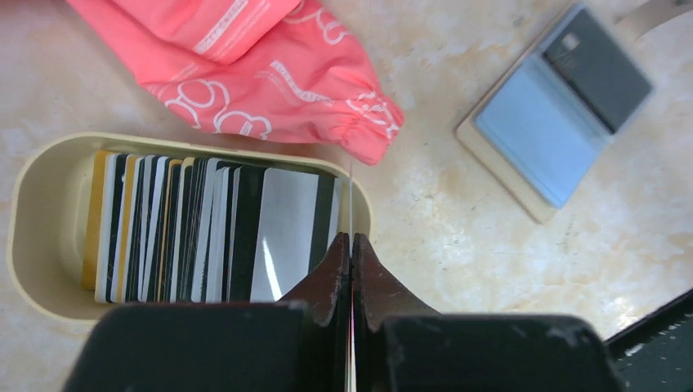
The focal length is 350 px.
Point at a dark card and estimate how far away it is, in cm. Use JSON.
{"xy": [596, 65], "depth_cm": 26.7}
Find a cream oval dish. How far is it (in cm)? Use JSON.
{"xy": [33, 245], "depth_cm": 19.3}
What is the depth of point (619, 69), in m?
0.271
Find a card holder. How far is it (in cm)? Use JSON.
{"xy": [523, 139], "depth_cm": 25.8}
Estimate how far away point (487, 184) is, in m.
0.268
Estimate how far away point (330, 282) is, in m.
0.092
